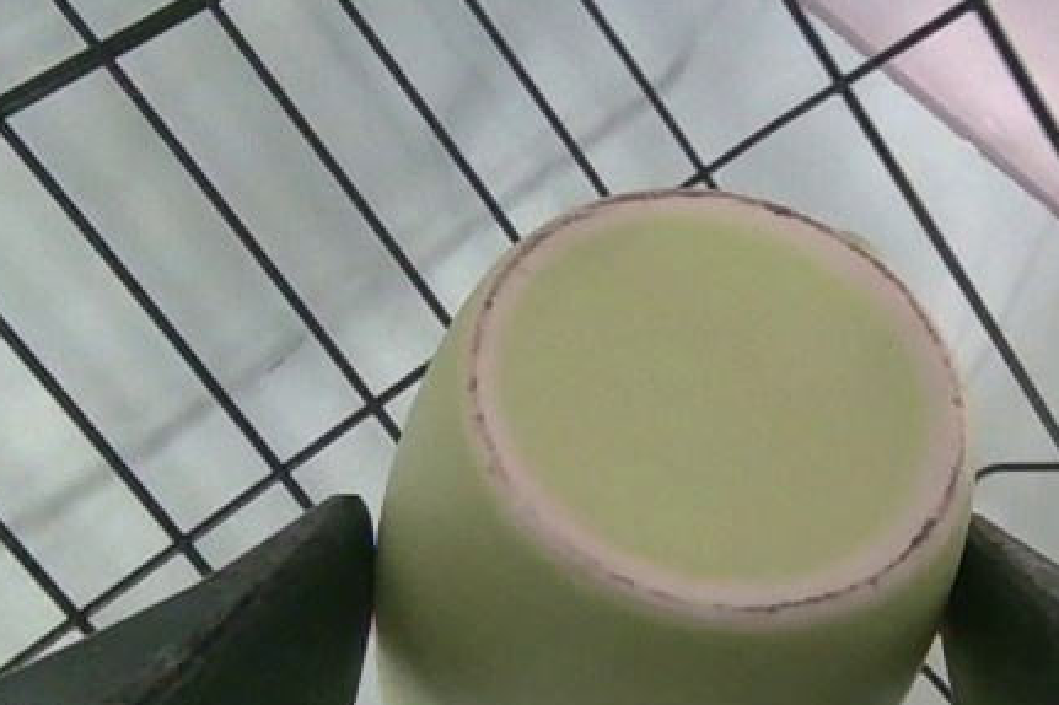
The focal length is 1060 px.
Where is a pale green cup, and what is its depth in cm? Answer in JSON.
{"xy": [669, 524], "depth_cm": 9.9}
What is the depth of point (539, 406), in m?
0.102
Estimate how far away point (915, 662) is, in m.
0.116
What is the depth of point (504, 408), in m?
0.101
